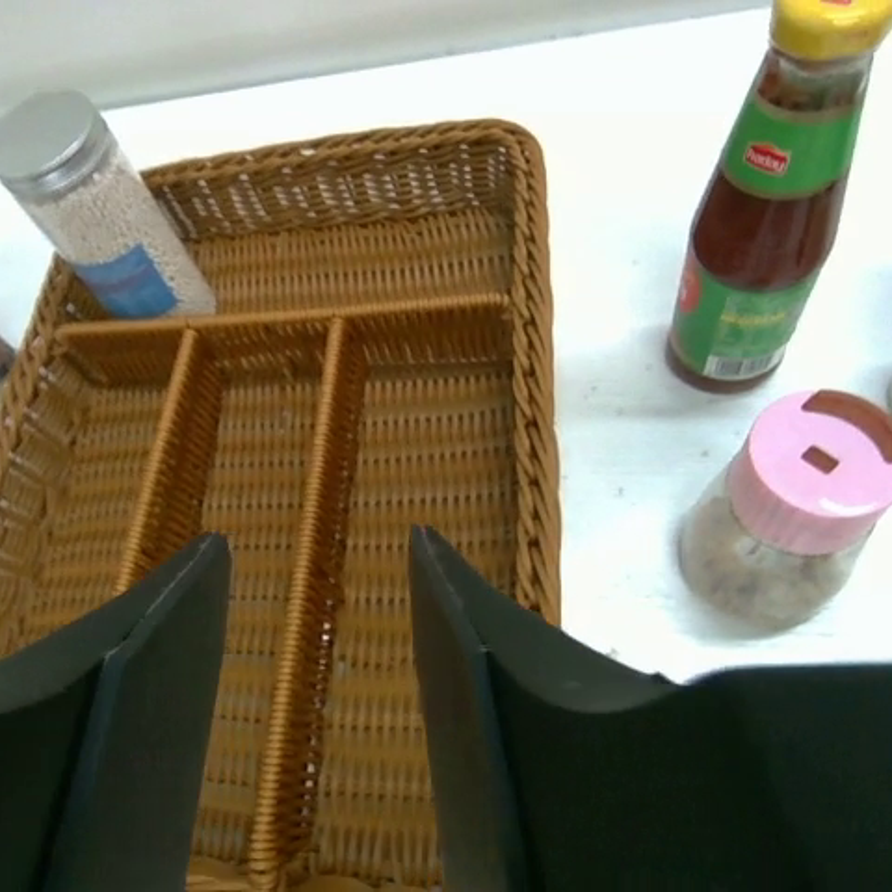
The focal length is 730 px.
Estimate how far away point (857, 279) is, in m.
0.369
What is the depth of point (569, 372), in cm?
39.0
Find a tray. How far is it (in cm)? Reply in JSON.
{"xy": [348, 380], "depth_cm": 38.0}
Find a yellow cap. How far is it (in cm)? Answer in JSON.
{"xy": [811, 28], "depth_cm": 21.2}
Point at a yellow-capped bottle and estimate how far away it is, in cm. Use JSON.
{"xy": [766, 223], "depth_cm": 26.7}
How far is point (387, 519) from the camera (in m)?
0.369
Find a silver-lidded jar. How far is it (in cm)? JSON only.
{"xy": [54, 153], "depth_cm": 33.2}
